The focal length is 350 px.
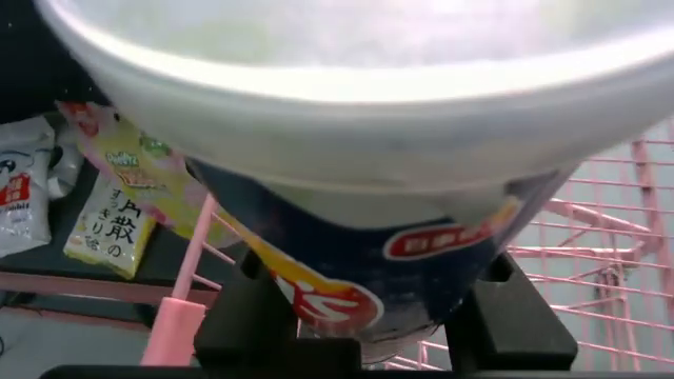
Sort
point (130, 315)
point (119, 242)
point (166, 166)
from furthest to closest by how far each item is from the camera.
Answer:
point (130, 315) → point (119, 242) → point (166, 166)

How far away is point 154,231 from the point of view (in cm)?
49.7

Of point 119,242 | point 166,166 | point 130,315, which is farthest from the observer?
point 130,315

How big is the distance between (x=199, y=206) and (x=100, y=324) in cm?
86.2

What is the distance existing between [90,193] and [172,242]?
19.9cm

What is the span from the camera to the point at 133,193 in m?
0.409

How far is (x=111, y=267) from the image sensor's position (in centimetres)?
48.4

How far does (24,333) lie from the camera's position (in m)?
1.029

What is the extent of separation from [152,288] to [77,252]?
13.1 centimetres

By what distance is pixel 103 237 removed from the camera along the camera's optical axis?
49.0 centimetres

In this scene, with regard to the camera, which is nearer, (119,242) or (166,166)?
(166,166)

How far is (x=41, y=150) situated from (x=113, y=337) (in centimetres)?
62.5

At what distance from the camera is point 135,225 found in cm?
48.8

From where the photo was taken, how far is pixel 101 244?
0.488m

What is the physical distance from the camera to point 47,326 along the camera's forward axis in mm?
1019

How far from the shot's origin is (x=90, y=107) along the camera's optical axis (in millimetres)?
349

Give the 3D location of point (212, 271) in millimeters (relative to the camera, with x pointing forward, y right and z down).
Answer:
(450, -157, 105)

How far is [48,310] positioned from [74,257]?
2.286 ft

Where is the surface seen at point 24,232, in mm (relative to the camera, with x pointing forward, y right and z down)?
(529, -466, 64)

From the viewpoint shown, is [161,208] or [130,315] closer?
[161,208]

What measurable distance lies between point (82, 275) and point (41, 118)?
28.0cm

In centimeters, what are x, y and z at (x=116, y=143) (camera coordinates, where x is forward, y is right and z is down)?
(35.3, -21.9, -4.6)
